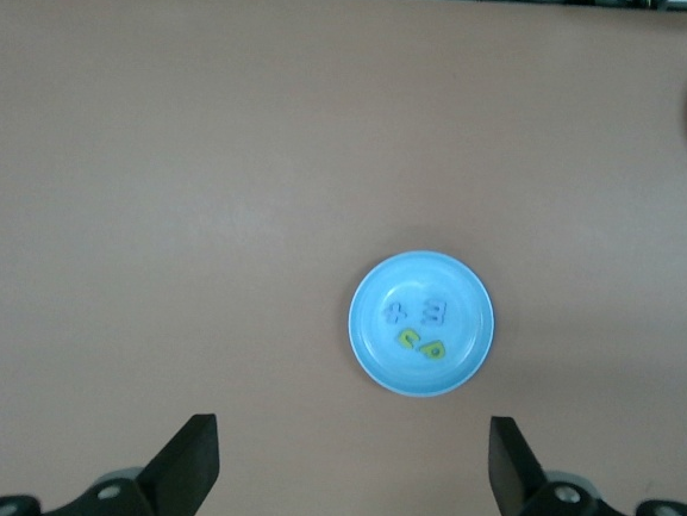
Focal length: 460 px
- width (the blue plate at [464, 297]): 8 inches
